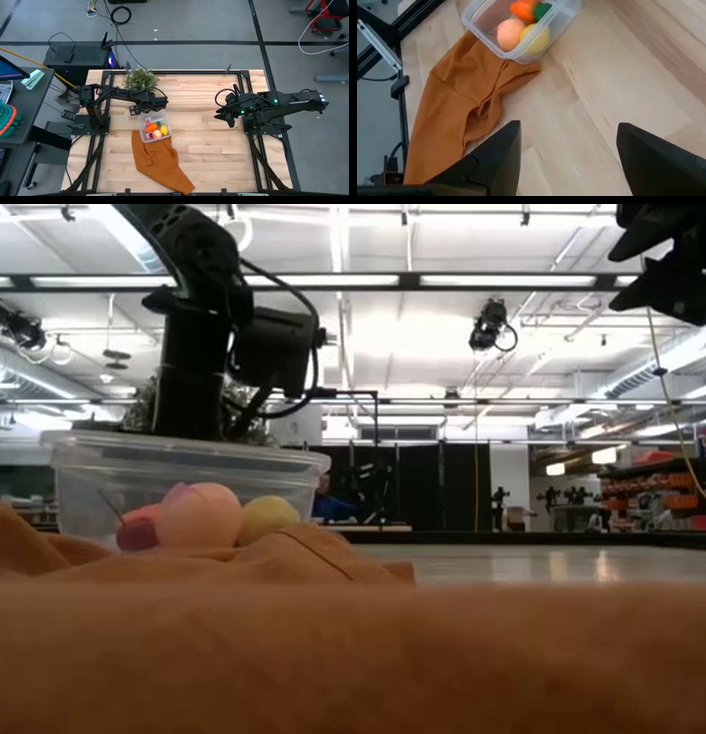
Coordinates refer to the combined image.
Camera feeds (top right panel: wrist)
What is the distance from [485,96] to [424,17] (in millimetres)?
384

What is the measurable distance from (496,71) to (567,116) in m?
0.16

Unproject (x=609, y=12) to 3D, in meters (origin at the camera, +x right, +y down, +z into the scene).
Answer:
(0.119, -0.130, 0.389)

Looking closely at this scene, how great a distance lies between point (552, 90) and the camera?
0.39 metres

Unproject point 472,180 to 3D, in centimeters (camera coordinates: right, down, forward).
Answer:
(-1.4, 1.9, 6.2)

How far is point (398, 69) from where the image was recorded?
64.1 cm

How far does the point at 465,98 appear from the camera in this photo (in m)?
0.46

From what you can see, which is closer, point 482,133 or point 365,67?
point 482,133

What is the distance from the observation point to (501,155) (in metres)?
0.07

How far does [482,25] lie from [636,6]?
10.55 inches

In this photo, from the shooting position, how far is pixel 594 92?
0.35 meters

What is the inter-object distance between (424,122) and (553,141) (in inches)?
10.15

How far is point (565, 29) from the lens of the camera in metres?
0.42

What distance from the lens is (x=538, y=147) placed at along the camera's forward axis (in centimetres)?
36.6

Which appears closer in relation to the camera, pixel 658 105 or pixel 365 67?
pixel 658 105

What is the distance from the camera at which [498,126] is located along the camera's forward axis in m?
0.42

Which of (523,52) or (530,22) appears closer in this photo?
(523,52)

